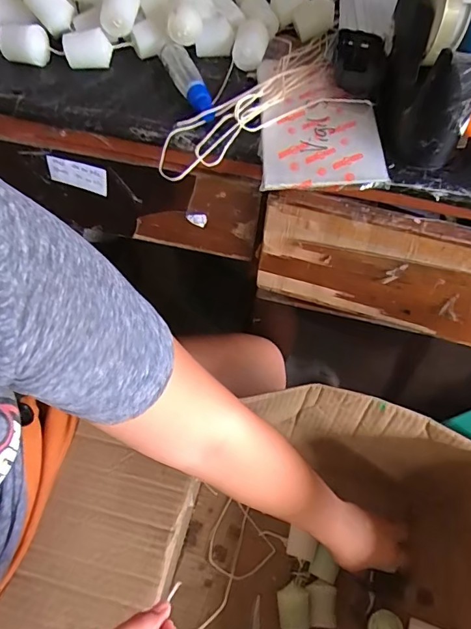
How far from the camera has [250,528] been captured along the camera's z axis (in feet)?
1.873

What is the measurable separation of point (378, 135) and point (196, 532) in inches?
20.03

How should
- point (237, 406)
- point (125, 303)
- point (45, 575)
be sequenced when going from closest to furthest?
point (125, 303), point (237, 406), point (45, 575)

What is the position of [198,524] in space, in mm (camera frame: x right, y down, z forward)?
(-48, 270, 566)

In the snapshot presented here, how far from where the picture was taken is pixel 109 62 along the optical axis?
1.628 ft

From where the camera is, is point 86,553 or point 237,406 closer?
point 237,406

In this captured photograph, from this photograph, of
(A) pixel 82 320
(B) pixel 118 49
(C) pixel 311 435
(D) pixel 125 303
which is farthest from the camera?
(C) pixel 311 435

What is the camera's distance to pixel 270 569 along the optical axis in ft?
1.837

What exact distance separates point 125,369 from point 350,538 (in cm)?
34.0

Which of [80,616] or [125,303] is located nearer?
[125,303]

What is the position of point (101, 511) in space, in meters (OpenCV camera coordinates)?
(-0.135, 0.198, 0.442)

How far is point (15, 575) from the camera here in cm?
41.1

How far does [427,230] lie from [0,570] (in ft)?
1.623

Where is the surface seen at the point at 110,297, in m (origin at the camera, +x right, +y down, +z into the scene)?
(-0.074, -0.010, 0.260)

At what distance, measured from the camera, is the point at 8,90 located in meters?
0.477

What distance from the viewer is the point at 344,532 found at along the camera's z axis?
0.463m

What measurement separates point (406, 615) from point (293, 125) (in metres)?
0.576

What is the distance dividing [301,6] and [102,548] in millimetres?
642

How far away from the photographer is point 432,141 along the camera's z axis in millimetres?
402

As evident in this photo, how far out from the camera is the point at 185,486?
455 mm

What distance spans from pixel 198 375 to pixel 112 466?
0.624ft

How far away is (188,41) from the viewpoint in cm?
48.7
